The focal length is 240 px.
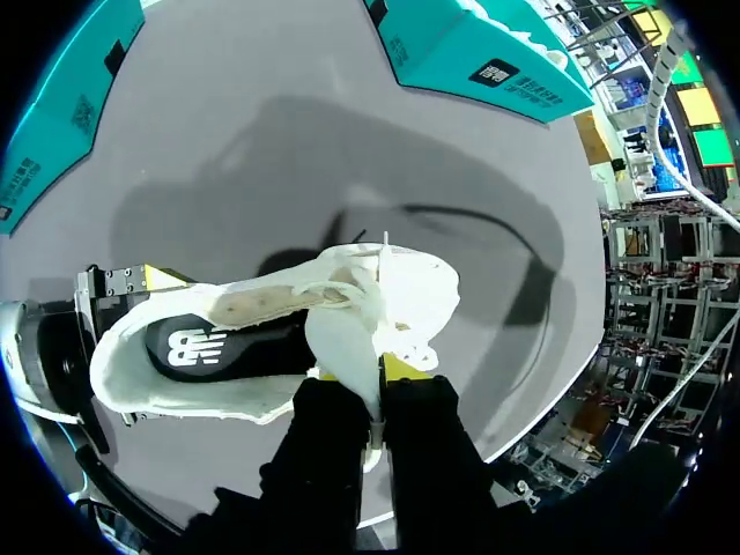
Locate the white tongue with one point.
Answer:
(354, 337)

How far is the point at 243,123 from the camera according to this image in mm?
184

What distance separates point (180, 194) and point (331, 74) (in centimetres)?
20.3

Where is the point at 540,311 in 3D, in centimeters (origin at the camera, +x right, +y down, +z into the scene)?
(27.4, 7.5, 33.6)

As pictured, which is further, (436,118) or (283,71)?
(436,118)

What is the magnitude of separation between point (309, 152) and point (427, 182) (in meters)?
0.13

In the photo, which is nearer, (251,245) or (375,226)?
(251,245)

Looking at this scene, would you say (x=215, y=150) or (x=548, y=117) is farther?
(x=548, y=117)

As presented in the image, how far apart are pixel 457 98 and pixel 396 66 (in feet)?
0.33

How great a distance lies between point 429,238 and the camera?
254 millimetres

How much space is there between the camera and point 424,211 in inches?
9.90

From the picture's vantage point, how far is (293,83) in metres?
0.20

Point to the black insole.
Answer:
[220, 341]

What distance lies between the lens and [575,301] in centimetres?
39.4

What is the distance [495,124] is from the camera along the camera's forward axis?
29.6 cm

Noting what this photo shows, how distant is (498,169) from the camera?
11.61 inches

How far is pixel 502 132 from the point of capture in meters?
0.30

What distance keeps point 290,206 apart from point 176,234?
0.11m

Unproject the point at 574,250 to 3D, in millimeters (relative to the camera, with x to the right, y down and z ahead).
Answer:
(411, -33, 385)
